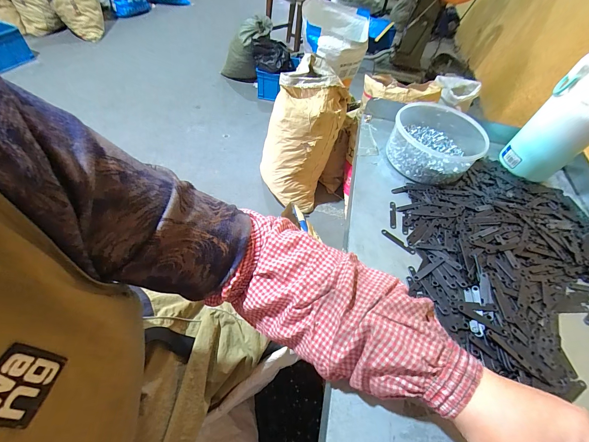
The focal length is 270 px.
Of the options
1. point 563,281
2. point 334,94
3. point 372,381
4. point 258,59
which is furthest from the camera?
point 258,59

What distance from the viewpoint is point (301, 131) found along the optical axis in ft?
3.824

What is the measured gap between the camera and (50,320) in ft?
0.549

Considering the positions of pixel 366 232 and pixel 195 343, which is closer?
pixel 366 232

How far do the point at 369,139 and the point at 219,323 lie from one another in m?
0.449

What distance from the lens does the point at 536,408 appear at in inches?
7.37

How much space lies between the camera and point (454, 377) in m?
0.206

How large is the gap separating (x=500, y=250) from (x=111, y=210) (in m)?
0.443

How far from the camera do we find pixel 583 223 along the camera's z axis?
1.405 feet

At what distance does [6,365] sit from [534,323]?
47.0 centimetres

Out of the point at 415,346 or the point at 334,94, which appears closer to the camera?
the point at 415,346

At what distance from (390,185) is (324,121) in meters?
0.794

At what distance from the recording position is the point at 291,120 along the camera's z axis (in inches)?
45.10

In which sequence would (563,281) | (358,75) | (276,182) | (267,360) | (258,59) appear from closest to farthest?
1. (563,281)
2. (267,360)
3. (276,182)
4. (258,59)
5. (358,75)

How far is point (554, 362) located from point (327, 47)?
57.51 inches

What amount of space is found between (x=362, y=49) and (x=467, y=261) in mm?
1386

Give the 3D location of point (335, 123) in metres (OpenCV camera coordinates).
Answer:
(0.184, -0.437, 1.199)

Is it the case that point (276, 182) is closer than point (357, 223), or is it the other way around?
point (357, 223)

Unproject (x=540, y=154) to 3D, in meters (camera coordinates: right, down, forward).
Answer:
(0.414, -0.112, 0.452)

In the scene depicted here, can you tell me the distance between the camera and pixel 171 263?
22.8cm

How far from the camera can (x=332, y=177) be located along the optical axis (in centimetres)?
161.8

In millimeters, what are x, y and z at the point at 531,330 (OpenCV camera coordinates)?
(267, 124, 303)

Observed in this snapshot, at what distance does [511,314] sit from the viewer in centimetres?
30.9
